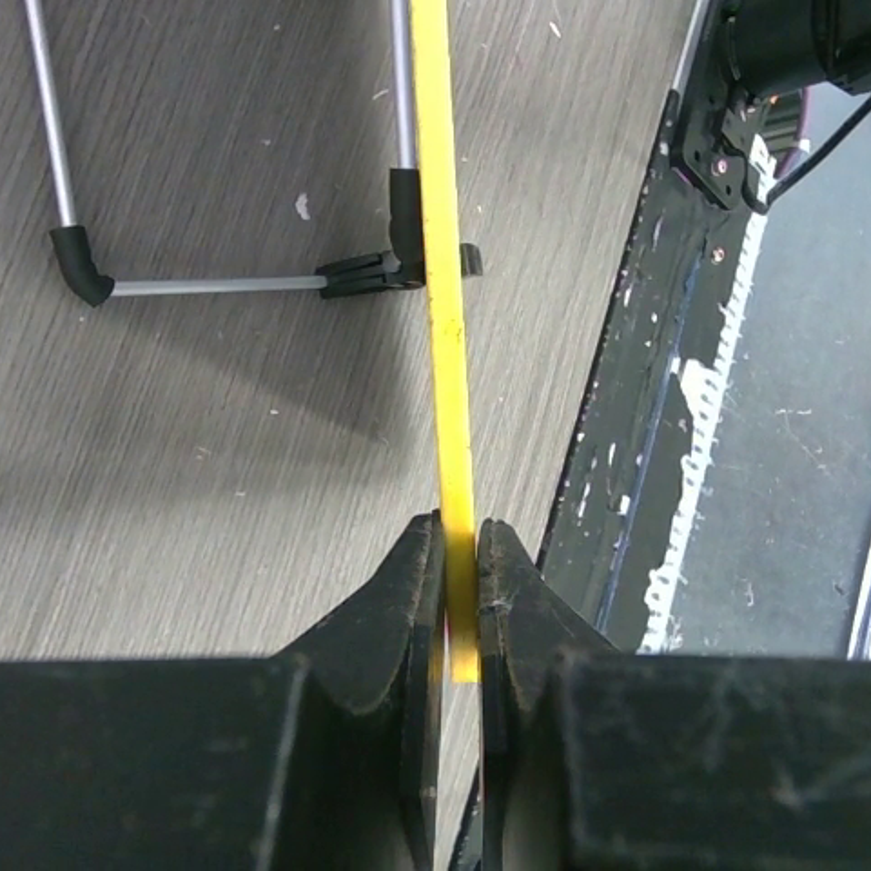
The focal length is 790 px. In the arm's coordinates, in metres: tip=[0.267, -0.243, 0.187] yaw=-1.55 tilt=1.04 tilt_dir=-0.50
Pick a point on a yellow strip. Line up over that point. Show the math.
Yellow strip: at (450, 445)
Going straight down, the gripper lands at: (149, 478)
Offset right in the picture ≈ -0.012 m (measured parallel to the ground, though from here the point appears right of the landing spot)
Offset up in the picture ≈ 0.017 m
Picture right, in the arm's axes = (cos(yaw), sin(yaw)) = (cos(-1.55), sin(-1.55)) = (0.021, -1.000)
Picture up, in the arm's axes = (-sin(yaw), cos(yaw)) = (1.000, 0.021)
Move = offset right · picture right + offset up · picture up = -0.012 · (0.021, -1.000) + 0.017 · (1.000, 0.021) = (0.017, 0.012) m
Goal = tip + move = (0.267, -0.243) + (0.017, 0.012) = (0.284, -0.231) m
Length of the move = √(0.017² + 0.012²) = 0.021 m
Lined up before moving (within 0.02 m)? 0.021 ≥ 0.02, so no
